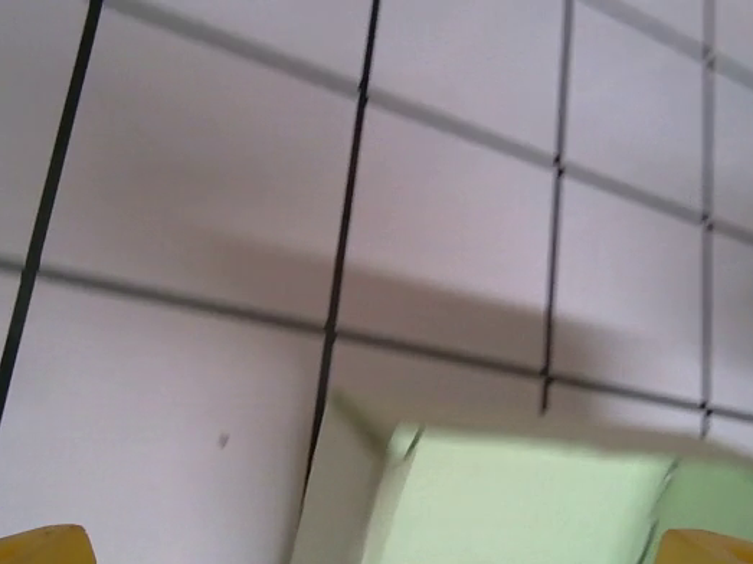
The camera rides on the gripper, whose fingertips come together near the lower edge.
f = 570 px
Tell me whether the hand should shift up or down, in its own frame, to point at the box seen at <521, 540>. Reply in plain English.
It's down.
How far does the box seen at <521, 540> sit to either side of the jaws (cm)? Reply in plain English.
About 6.1 cm right.
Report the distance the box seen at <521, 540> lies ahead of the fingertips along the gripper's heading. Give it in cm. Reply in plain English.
Still 10.2 cm.
